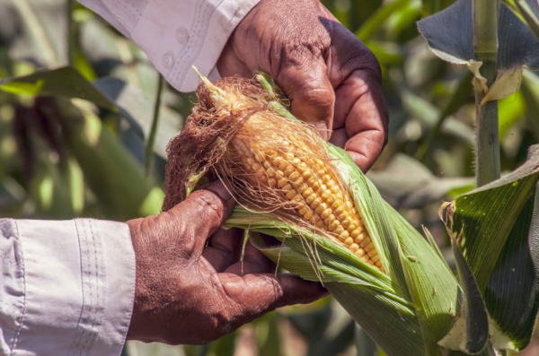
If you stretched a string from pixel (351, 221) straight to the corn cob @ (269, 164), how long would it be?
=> 6.6 cm.
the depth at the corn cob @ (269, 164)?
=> 65.7 cm.
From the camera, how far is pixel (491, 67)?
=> 65.5 cm.
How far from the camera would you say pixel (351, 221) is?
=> 65.9 cm.
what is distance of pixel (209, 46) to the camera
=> 80.3 cm.
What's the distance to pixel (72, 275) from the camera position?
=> 59.6 cm.
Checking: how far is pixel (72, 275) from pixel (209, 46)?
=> 27.3 cm.
